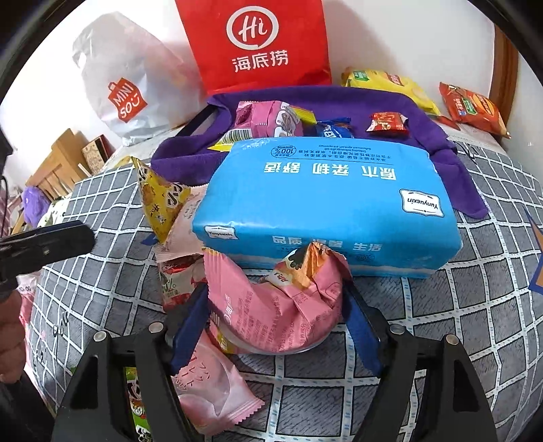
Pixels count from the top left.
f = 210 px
depth at the pink snack packet at column 272, row 306 = 8.5 cm.
camera range to the purple cloth-lined tray at column 390, row 102 = 24.5 cm.
the blue tissue pack at column 326, row 204 depth value = 10.2 cm.
the surface at column 363, row 326 depth value = 7.7 cm.
greater camera distance (the surface at column 192, row 66, the surface at column 353, row 125) = The surface at column 192, row 66.
